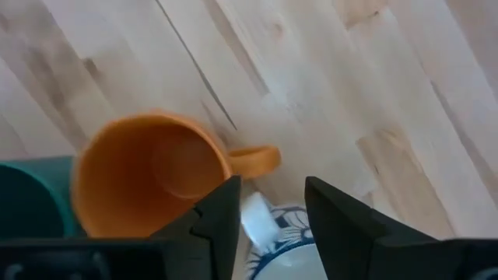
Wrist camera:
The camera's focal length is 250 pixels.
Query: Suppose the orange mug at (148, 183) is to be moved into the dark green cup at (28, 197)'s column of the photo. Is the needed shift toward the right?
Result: no
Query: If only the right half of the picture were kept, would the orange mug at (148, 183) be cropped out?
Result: yes
